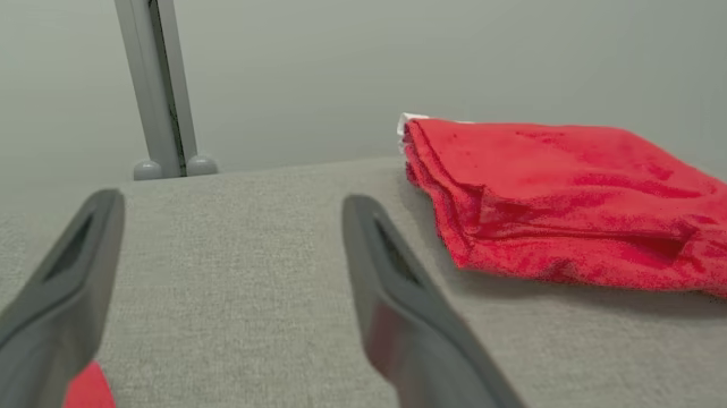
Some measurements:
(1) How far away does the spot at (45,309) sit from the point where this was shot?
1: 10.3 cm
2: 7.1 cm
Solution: 2
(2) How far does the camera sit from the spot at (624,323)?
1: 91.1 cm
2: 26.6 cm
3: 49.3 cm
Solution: 2
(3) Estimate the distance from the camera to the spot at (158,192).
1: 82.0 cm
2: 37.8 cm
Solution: 2
